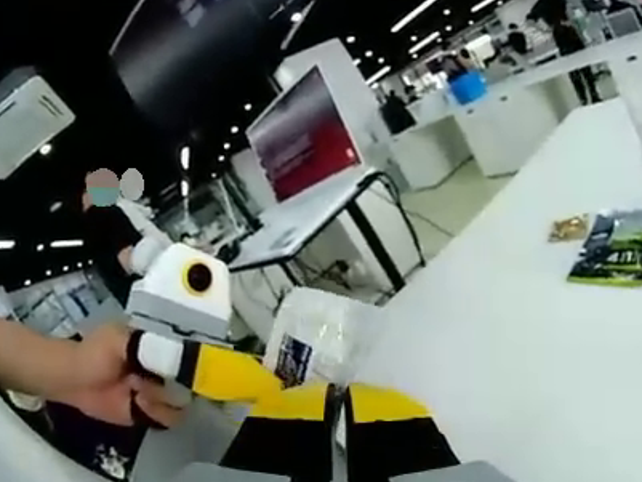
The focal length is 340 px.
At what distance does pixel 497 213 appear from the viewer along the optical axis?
23.09 inches

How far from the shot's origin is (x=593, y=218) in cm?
38.0

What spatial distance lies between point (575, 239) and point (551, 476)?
13.23 inches

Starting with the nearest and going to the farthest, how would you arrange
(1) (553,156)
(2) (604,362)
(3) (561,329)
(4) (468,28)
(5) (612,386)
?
(5) (612,386) < (2) (604,362) < (3) (561,329) < (1) (553,156) < (4) (468,28)

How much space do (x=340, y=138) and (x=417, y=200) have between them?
3.146 meters

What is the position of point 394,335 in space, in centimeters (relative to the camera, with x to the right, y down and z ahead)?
(10.3, 13.4, 45.9)

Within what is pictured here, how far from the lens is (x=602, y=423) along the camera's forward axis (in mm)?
163

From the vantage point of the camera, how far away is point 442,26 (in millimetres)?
4667

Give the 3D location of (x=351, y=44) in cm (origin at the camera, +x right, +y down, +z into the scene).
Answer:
(44.7, -311.9, 470.6)

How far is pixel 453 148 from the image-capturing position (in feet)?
11.793

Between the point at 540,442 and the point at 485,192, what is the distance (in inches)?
109.72

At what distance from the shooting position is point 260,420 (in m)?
0.083

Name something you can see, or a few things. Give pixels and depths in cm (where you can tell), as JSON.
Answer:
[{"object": "dark green packet", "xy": [613, 247], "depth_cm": 30.1}, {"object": "clear plastic container", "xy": [312, 335]}]

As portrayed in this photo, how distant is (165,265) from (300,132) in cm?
54.8

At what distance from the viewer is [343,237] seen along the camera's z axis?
6.955ft

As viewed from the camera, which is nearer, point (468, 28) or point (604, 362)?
point (604, 362)

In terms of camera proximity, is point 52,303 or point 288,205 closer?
point 288,205

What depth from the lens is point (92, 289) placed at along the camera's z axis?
4.416m
